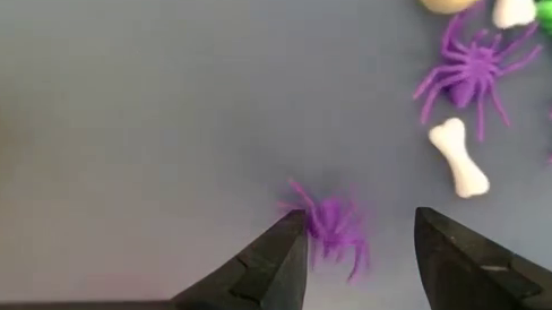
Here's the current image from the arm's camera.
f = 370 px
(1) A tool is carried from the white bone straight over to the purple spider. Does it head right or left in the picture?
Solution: Left
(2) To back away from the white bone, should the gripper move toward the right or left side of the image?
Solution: Left
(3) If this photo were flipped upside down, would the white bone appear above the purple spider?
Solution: No
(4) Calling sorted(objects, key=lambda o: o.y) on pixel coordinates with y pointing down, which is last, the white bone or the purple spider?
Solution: The purple spider
